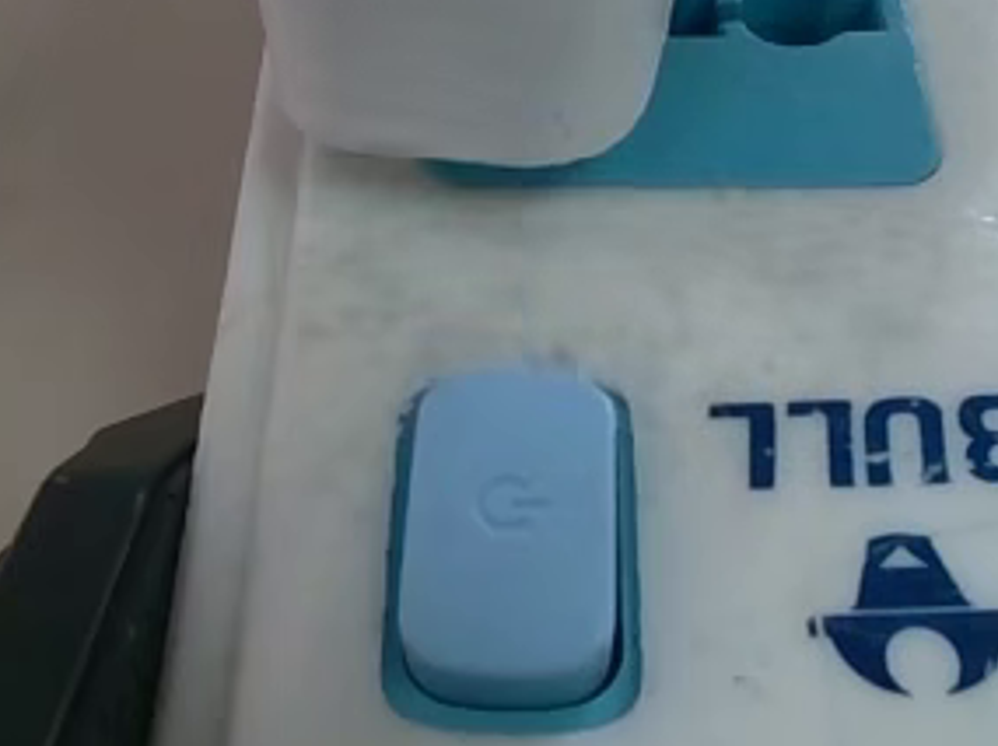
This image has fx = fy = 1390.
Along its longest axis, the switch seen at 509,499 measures 0.02 m.
